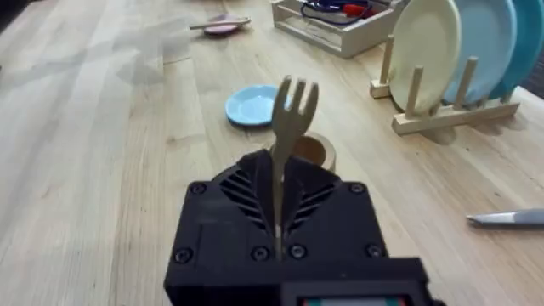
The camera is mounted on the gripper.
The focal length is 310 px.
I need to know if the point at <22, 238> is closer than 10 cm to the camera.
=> no
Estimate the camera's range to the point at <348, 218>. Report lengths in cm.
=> 12.8 cm
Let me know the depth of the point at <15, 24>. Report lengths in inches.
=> 29.0 in
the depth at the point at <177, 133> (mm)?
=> 365 mm
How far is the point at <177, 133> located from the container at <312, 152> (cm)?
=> 18.9 cm
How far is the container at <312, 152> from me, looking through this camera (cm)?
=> 24.5 cm
